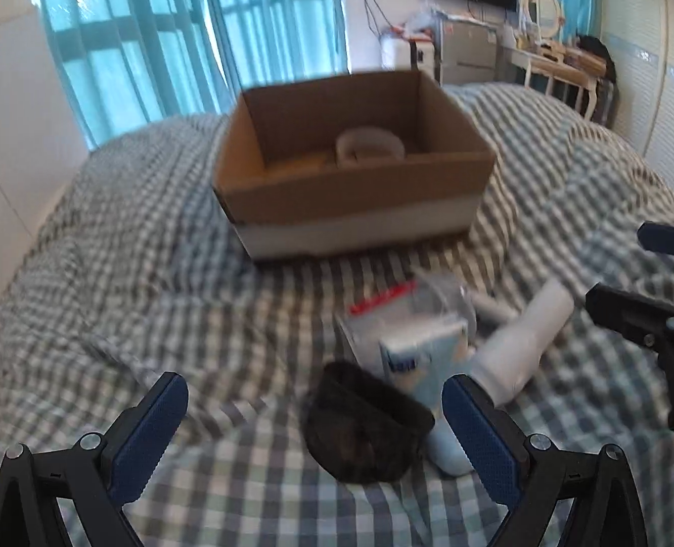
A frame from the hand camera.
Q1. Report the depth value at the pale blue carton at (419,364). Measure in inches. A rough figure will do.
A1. approximately 7 in

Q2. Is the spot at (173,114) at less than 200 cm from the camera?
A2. yes

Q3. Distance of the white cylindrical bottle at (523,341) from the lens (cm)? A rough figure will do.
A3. approximately 18 cm

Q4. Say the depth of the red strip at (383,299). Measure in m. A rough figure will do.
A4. approximately 0.21 m

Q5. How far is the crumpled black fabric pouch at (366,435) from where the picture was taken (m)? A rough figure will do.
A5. approximately 0.15 m

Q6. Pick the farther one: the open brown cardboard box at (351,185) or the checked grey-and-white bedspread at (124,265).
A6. the checked grey-and-white bedspread

